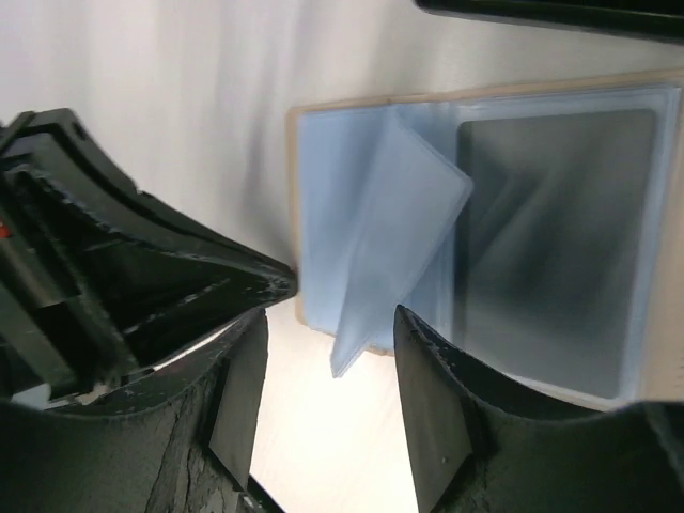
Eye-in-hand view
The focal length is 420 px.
- the surface at (x=281, y=191)-the surface at (x=183, y=117) closer to camera: the surface at (x=281, y=191)
- closest to lens, the surface at (x=573, y=141) or the surface at (x=301, y=201): the surface at (x=573, y=141)
- proximity winner the surface at (x=84, y=214) vs the surface at (x=175, y=289): the surface at (x=84, y=214)
- the surface at (x=140, y=60) distance from viewpoint: 26.0 centimeters
